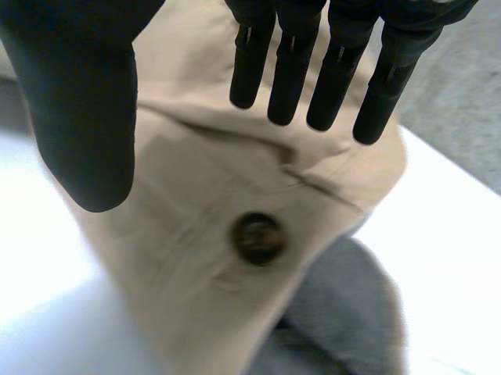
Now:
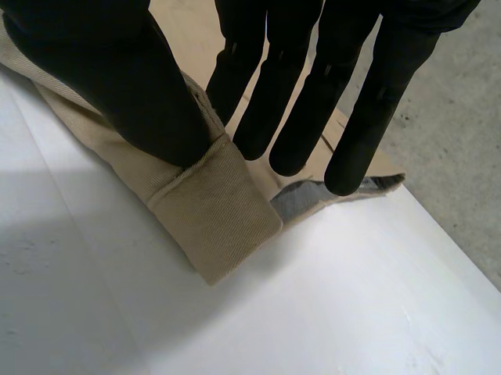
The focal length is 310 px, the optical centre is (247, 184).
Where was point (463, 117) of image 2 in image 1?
out of view
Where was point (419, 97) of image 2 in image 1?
out of view
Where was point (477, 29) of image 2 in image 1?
out of view
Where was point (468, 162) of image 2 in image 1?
out of view
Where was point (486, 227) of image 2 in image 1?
out of view
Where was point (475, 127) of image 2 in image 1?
out of view
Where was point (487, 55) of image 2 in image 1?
out of view
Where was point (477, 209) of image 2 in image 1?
out of view
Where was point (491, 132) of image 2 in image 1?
out of view
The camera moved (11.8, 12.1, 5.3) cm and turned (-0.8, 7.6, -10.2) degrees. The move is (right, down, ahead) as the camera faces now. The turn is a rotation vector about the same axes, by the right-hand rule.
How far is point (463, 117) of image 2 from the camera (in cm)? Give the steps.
Same point in image 1: out of view, so can't triangulate
Estimated depth ≈ 47.6 cm
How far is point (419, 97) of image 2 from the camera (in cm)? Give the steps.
Same point in image 1: out of view, so can't triangulate
Estimated depth ≈ 50.8 cm
